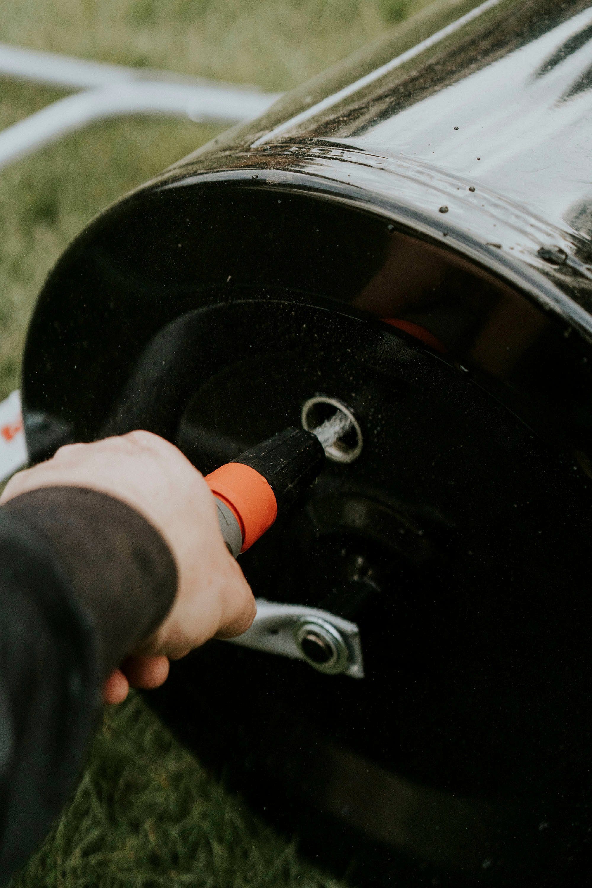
the metal bolt distance to camera - 64.0 cm
direct distance the chrome bracket seen at [306, 638]–the metal bolt seen at [322, 646] - 1.1 cm
